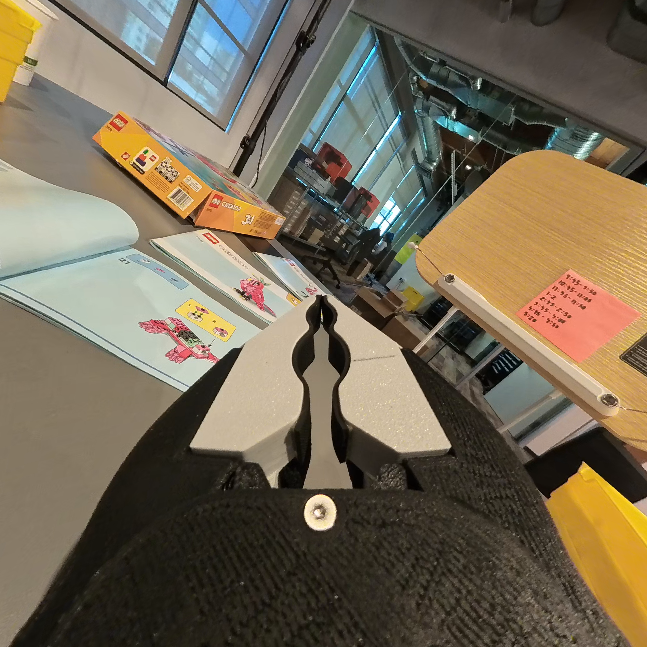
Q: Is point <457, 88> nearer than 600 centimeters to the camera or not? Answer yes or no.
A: yes
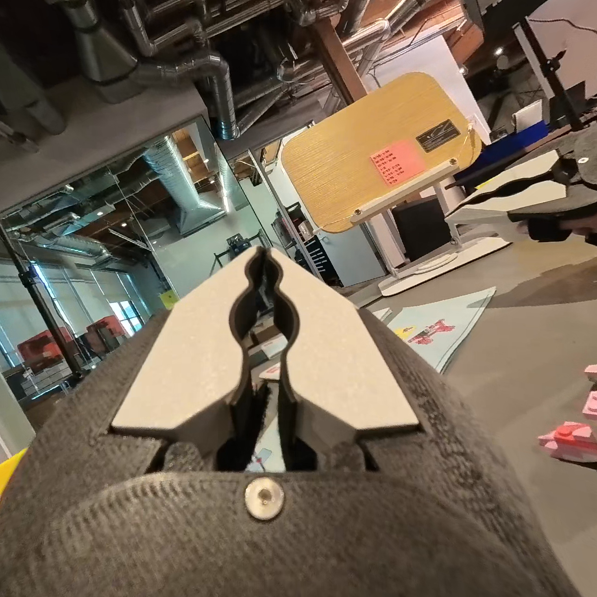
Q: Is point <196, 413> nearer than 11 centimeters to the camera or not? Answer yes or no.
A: yes
